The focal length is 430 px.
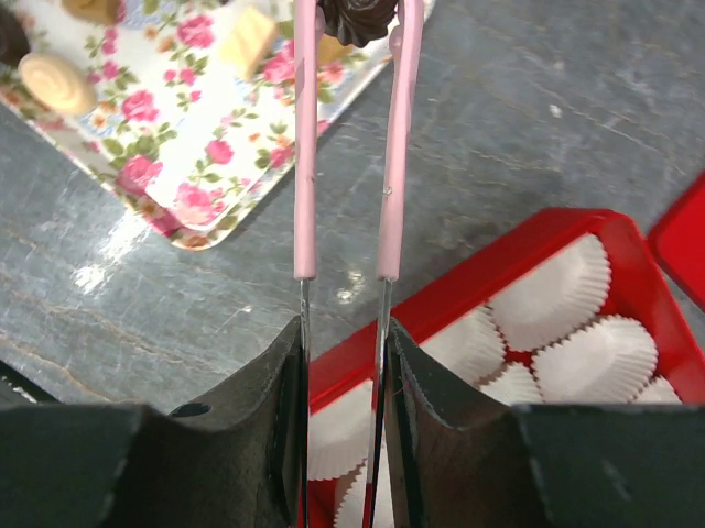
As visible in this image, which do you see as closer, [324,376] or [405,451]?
[405,451]

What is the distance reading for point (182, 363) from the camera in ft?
0.903

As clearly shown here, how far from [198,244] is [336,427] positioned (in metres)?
0.148

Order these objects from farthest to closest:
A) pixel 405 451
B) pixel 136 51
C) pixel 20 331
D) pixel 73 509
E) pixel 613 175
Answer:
1. pixel 613 175
2. pixel 20 331
3. pixel 136 51
4. pixel 405 451
5. pixel 73 509

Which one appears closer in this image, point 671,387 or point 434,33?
point 434,33

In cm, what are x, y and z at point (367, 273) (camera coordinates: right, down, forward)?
(1.1, 0.5, 27.7)

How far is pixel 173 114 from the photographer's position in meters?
0.248

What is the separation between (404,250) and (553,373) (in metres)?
0.128

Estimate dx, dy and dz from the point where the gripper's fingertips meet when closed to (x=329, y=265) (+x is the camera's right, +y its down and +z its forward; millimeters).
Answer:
(-11, -20, 125)

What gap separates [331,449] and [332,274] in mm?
116

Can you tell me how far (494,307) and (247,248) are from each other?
0.536ft

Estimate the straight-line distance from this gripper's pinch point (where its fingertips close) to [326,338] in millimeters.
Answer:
136

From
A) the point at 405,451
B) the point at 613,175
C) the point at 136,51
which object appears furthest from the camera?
the point at 613,175

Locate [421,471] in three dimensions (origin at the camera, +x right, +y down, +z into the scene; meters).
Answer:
(0.010, 0.030, 0.063)

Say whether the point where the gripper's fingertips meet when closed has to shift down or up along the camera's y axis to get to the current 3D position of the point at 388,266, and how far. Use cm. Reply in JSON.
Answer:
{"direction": "up", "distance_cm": 2.0}

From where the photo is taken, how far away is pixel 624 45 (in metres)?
0.270

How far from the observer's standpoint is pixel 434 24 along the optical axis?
0.843 ft

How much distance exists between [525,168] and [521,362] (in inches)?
4.91

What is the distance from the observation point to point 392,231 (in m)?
0.125

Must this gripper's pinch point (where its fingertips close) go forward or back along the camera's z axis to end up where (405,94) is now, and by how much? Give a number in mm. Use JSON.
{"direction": "back", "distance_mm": 26}

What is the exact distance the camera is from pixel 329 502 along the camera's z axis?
28.7cm

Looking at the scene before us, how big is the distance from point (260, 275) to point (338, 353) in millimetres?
69

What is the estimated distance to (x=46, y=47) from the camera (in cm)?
23.6

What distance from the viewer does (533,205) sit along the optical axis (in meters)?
0.281

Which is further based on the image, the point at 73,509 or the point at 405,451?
the point at 405,451

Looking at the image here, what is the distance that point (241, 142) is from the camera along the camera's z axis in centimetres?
25.4

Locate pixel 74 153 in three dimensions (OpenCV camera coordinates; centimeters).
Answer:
(-15.2, -6.2, 23.5)
